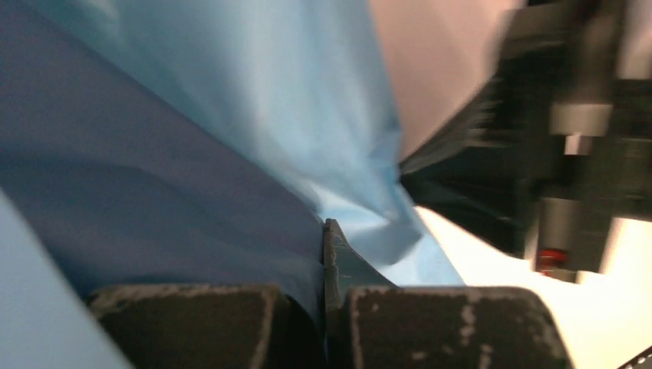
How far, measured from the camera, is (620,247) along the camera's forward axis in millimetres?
240

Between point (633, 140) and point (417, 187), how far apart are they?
3.57 inches

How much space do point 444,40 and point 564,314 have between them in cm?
23.3

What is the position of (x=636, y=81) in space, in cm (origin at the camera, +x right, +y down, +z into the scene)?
(7.5, -2.5, 7.9)

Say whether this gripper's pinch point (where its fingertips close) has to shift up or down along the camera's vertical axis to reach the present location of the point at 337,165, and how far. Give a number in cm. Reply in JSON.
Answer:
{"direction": "up", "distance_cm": 2.8}

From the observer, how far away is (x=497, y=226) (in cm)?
14.9

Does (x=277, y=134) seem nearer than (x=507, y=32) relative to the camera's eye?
No

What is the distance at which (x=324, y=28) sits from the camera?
14.8 centimetres

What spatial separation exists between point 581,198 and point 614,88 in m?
0.033

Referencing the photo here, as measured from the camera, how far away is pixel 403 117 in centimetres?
18.8

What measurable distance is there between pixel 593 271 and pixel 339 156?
11.1 cm

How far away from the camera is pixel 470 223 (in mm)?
160

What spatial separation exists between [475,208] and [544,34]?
0.084 meters

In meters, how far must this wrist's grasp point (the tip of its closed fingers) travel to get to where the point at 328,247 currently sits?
0.045

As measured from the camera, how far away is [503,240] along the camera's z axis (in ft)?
0.483

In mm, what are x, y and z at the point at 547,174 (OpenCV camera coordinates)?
(69, -4, 104)

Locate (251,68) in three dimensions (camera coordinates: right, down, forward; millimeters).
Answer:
(-33, -51, 143)

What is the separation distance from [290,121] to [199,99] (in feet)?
0.135

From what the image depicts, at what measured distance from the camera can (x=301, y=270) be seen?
0.086m

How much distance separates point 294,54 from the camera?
0.147 meters

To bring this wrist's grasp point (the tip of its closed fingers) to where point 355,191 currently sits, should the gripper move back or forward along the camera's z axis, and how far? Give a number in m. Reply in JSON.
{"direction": "forward", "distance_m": 0.026}

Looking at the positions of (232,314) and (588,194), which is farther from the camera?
(588,194)

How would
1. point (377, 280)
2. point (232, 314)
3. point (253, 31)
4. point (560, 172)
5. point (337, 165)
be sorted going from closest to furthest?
point (232, 314) < point (377, 280) < point (560, 172) < point (253, 31) < point (337, 165)

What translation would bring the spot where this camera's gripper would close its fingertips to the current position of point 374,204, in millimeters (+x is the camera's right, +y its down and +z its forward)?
(27, -8, 32)

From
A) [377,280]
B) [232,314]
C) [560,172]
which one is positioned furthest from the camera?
[560,172]

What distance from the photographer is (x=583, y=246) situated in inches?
4.23
